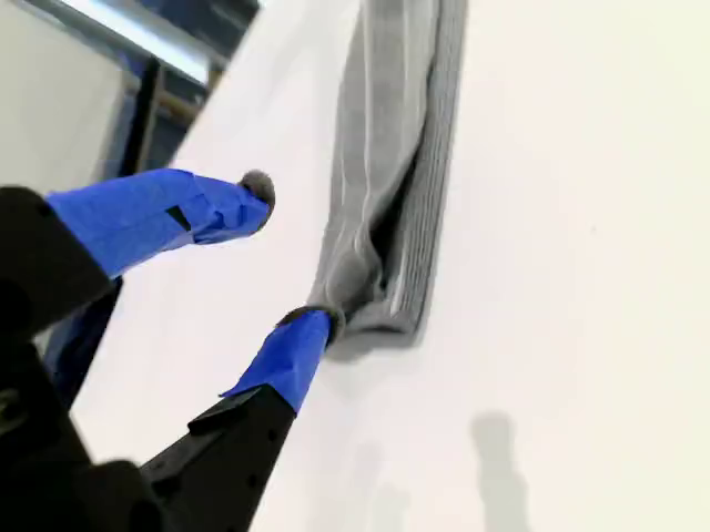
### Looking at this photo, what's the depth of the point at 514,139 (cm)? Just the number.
21.0

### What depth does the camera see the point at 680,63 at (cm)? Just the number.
16.9

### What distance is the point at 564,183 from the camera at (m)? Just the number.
0.188

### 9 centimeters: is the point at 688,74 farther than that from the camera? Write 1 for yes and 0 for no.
1

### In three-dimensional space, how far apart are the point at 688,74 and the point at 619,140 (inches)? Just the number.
1.1

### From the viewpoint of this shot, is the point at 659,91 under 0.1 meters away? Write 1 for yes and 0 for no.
0

